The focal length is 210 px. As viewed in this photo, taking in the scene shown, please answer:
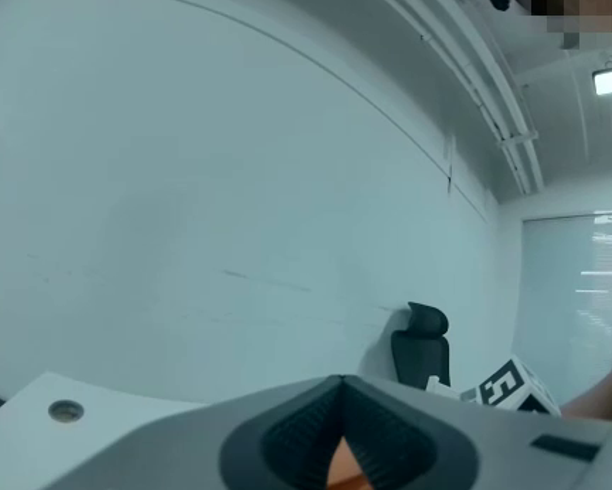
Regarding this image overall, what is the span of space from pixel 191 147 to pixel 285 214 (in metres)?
0.40

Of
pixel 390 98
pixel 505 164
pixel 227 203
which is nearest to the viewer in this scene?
pixel 227 203

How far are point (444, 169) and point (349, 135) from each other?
928 millimetres

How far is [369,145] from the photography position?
105.4 centimetres

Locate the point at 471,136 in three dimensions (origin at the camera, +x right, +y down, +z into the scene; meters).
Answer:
(1.742, -1.267, 1.829)

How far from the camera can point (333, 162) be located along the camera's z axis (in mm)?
939

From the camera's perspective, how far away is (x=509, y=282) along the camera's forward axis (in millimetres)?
1658

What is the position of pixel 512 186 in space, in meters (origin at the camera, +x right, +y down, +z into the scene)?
(2.509, -0.837, 1.916)

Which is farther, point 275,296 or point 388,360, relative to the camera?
point 388,360

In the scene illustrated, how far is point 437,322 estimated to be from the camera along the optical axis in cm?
97.0

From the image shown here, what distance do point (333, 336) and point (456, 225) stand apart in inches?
51.78

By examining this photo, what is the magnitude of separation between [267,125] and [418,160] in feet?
3.22

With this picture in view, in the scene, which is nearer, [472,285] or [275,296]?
[275,296]

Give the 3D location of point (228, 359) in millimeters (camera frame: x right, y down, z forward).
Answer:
(-274, 377, 659)

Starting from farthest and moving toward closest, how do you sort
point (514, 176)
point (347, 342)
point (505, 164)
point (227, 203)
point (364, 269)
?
1. point (505, 164)
2. point (514, 176)
3. point (364, 269)
4. point (347, 342)
5. point (227, 203)

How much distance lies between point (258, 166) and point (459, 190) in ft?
5.31

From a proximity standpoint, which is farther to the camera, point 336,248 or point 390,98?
point 390,98

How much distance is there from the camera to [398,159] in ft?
3.78

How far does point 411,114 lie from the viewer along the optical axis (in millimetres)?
1294

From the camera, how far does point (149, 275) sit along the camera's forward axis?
594mm

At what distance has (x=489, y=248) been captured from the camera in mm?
1730

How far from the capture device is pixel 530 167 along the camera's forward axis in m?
1.50

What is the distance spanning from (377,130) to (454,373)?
1.86 m
